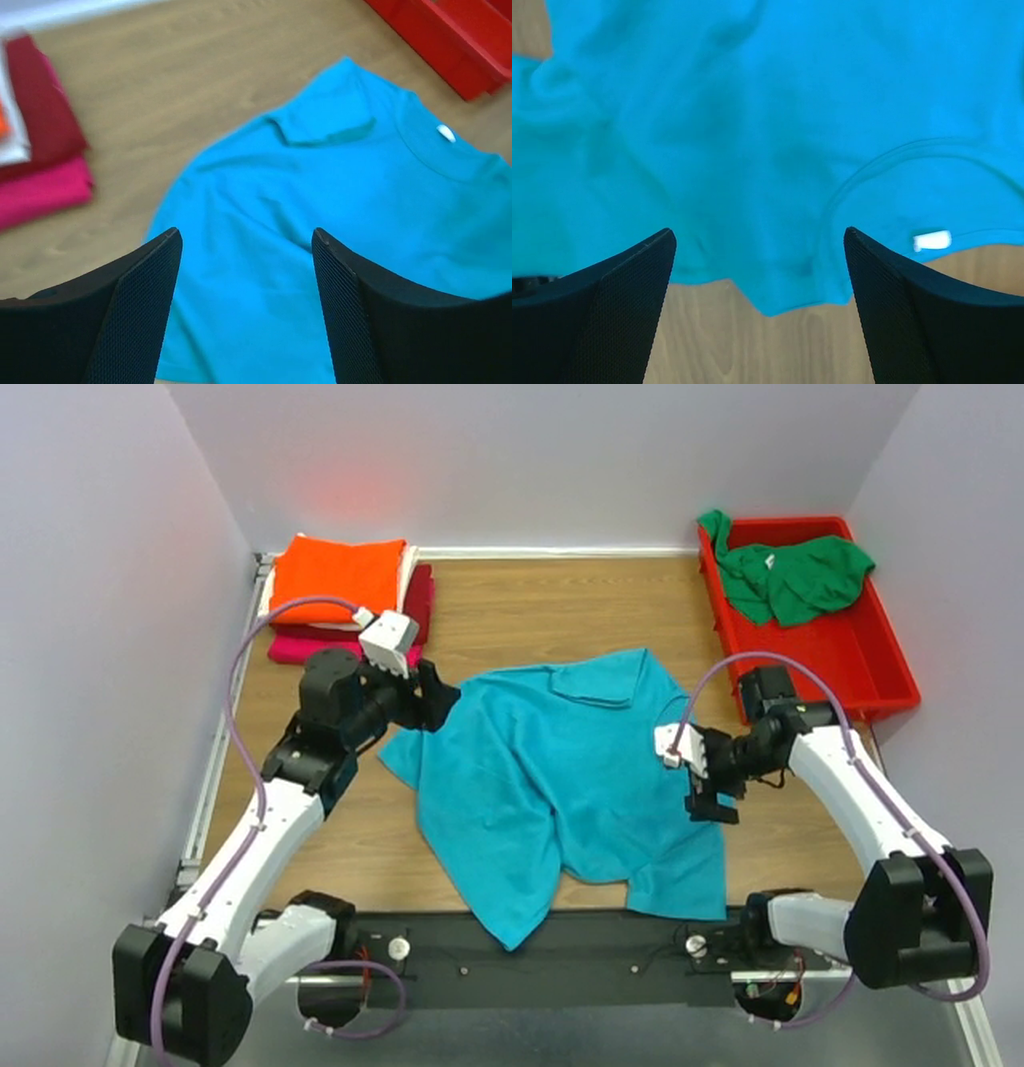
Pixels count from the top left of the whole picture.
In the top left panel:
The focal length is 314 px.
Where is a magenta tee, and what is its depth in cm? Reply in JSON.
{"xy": [40, 196], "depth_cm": 31.6}
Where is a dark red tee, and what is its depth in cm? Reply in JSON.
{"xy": [44, 112], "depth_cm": 33.3}
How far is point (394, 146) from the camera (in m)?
0.459
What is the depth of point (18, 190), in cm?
31.5
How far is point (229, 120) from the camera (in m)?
0.428
